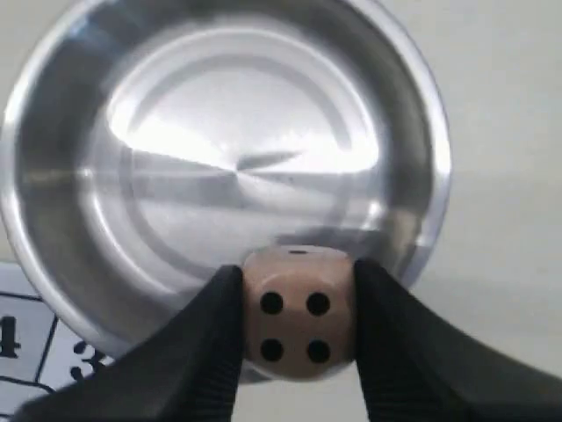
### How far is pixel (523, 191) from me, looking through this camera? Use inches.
8.6

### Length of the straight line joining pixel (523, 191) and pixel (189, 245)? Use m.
0.170

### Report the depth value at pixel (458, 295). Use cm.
22.3

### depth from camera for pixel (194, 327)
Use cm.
8.3

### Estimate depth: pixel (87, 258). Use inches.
7.9

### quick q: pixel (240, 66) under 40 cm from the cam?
yes

